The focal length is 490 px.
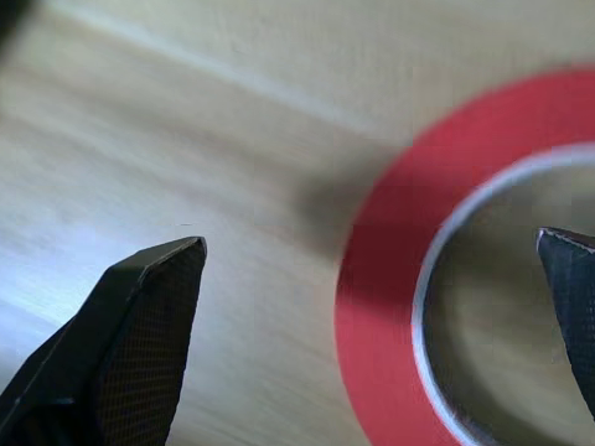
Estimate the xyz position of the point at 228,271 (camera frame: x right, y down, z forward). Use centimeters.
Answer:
(-1.7, 1.2, 12.7)

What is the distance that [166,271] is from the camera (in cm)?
8.1

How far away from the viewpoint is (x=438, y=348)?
117 mm

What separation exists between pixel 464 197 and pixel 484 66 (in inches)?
1.25

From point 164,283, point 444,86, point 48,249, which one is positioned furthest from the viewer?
point 48,249

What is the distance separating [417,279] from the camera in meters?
0.116

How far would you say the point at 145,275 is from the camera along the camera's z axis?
7.4cm

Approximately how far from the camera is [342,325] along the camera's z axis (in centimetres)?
12.0

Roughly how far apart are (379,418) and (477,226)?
53 mm

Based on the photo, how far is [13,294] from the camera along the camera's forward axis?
0.137 metres

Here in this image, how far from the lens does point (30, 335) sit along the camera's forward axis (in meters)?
0.138

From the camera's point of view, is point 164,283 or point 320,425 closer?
point 164,283

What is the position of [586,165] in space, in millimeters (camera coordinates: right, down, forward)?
(67, -13, 109)

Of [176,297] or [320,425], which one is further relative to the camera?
[320,425]

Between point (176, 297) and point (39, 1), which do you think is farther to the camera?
point (39, 1)

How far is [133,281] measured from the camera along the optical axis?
7.3cm

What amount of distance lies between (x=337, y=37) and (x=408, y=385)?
0.087m

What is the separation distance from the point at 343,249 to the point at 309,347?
2.7 centimetres

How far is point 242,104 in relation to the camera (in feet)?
0.403

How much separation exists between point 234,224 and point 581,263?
0.079m

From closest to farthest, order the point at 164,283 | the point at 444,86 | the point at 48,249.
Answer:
the point at 164,283 < the point at 444,86 < the point at 48,249

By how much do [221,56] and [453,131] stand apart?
60 millimetres

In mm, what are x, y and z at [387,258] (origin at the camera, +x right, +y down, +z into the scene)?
(22, 8, 117)
